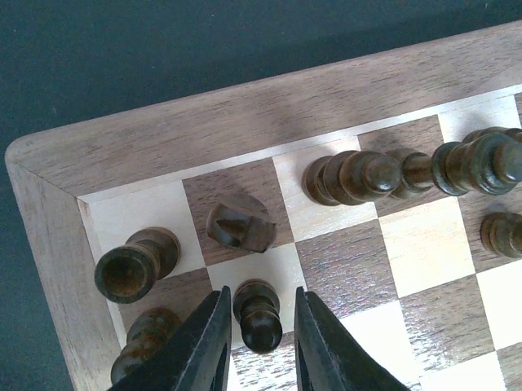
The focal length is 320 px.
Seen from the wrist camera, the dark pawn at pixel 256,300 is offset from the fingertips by 0.1 inches to the left.
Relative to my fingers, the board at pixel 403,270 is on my right.
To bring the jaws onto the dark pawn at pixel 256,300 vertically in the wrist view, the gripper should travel 0.1 inches up.
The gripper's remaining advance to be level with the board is 0.7 inches.
